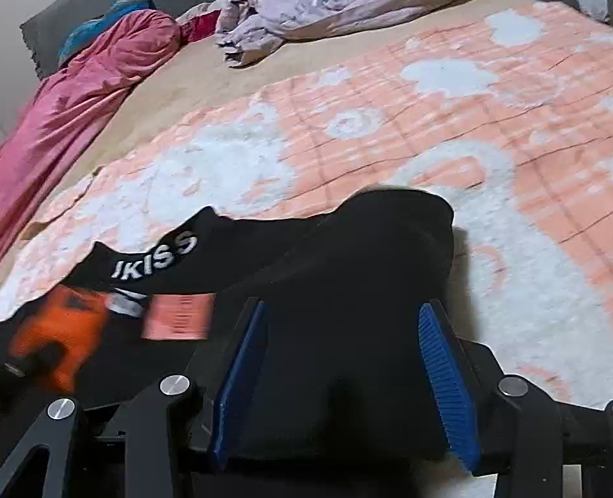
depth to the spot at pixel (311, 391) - 6.5 inches
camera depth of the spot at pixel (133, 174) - 22.0 inches
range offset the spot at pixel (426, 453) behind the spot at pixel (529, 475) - 3.4 inches
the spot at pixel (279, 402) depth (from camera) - 6.5 inches
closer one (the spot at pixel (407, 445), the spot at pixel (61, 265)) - The spot at pixel (407, 445)
